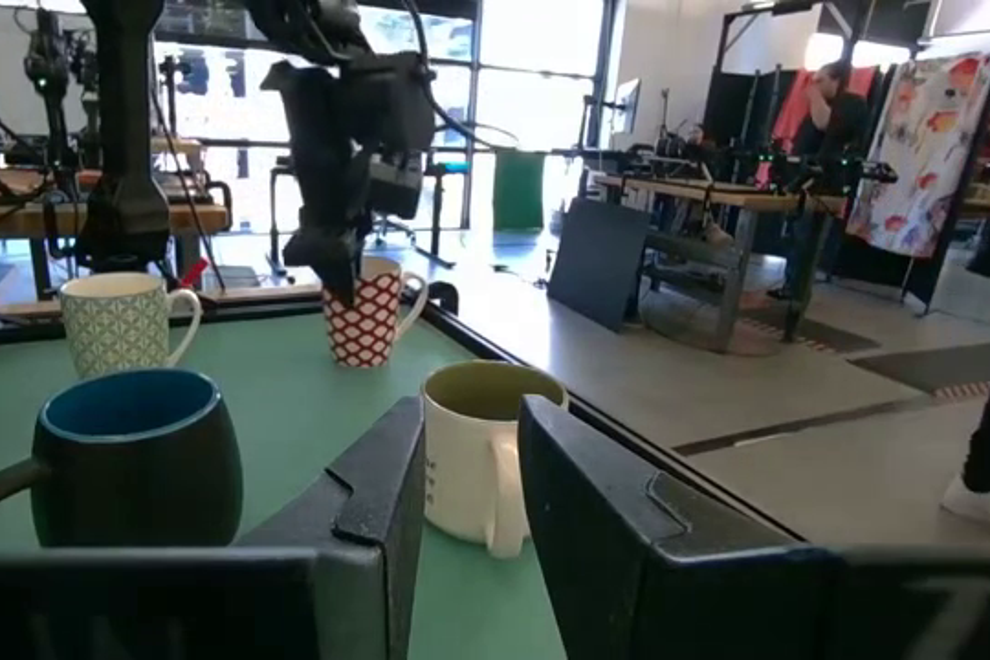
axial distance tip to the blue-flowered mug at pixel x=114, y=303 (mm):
336
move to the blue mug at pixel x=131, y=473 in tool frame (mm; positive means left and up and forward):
+137, -90, +119
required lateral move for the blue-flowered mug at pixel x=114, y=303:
left
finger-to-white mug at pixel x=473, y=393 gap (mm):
306
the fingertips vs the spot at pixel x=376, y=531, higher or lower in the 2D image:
higher
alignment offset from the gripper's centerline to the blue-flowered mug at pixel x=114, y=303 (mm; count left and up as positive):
+251, -83
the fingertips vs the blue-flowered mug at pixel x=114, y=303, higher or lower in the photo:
lower
